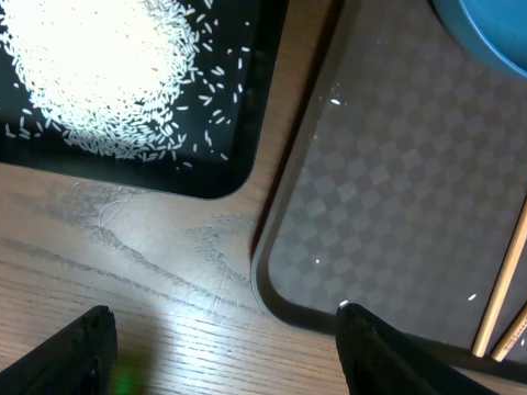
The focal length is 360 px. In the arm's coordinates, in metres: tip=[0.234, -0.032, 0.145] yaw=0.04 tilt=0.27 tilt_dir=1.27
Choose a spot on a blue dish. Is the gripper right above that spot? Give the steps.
Blue dish: at (514, 32)
Going straight down, the gripper lands at: (201, 201)
Gap right in the image ≈ 0.208 m
Gap up in the image ≈ 0.116 m
Image right, in the arm's axes = (cos(yaw), sin(yaw)) = (cos(0.04), sin(0.04)) = (0.999, 0.040)
Image up, in the arm's axes = (-sin(yaw), cos(yaw)) = (-0.040, 0.999)
Move = gap right · image right + gap up · image up = 0.208 · (0.999, 0.040) + 0.116 · (-0.040, 0.999) = (0.203, 0.124) m
New position = tip + move = (0.234, -0.032) + (0.203, 0.124) = (0.437, 0.092) m
Length of the move = √(0.203² + 0.124²) = 0.238 m
Lined up (within 0.02 m)? 0.238 ≥ 0.02, so no
